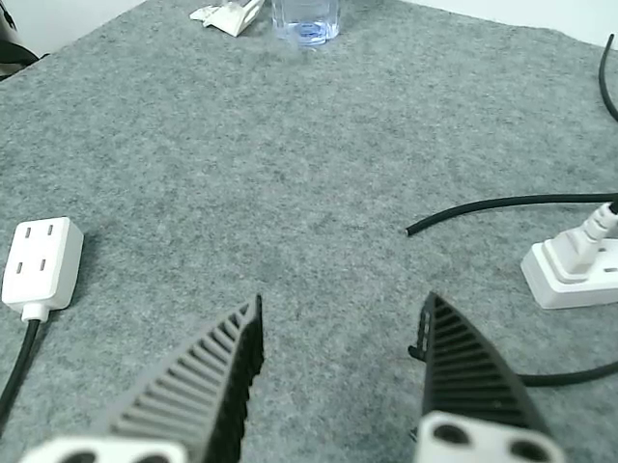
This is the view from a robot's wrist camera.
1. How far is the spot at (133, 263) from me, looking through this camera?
around 0.246 meters
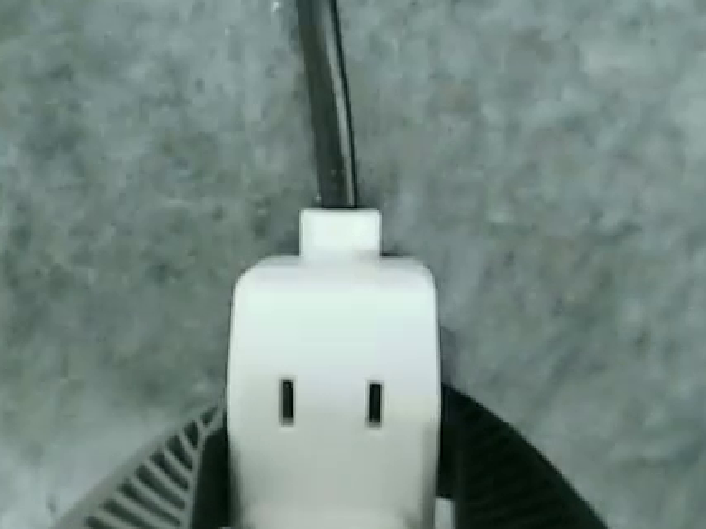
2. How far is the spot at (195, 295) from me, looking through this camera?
around 0.118 meters
